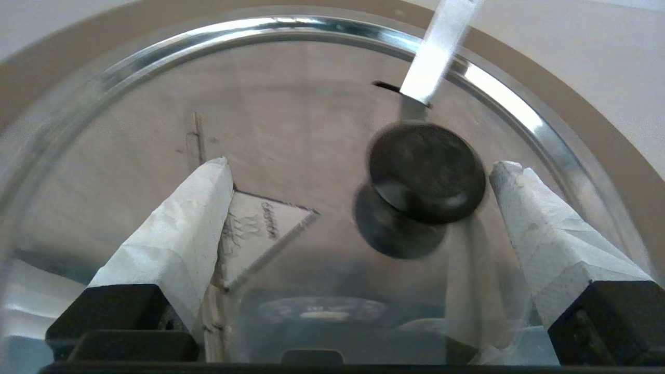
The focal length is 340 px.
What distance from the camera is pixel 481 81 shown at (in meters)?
0.189

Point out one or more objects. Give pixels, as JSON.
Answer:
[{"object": "knob", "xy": [426, 171]}]

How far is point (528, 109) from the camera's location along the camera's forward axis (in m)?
0.180

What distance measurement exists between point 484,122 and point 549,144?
34mm

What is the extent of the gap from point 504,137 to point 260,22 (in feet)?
0.478

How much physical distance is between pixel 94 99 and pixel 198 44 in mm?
56

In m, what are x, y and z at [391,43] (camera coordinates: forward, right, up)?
(0.192, 0.033, 0.085)

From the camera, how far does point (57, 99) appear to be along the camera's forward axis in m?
0.139

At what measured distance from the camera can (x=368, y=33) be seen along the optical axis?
0.633 ft

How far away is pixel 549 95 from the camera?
19.8 cm

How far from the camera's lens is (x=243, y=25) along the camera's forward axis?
0.589 ft

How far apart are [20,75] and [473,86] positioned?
22.1cm

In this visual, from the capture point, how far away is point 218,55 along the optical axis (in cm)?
17.6

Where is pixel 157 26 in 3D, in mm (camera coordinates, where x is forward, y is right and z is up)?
(174, -91, 86)

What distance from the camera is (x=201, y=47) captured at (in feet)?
0.568
